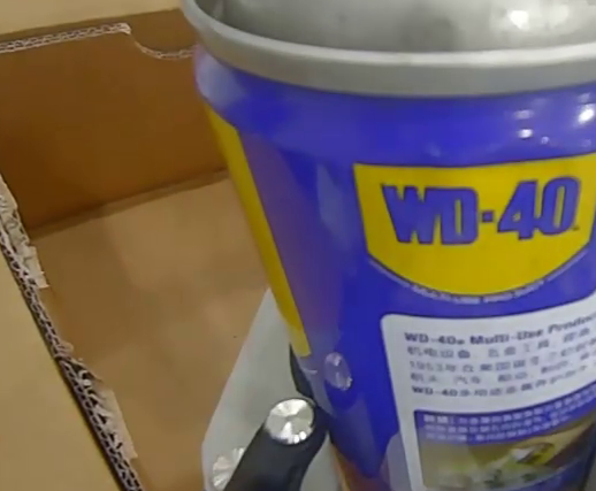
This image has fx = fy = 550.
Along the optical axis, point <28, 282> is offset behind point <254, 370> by 13.5 centimetres.
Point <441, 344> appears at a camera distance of 6.6 centimetres.
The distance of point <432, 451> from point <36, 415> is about 17.0 centimetres.
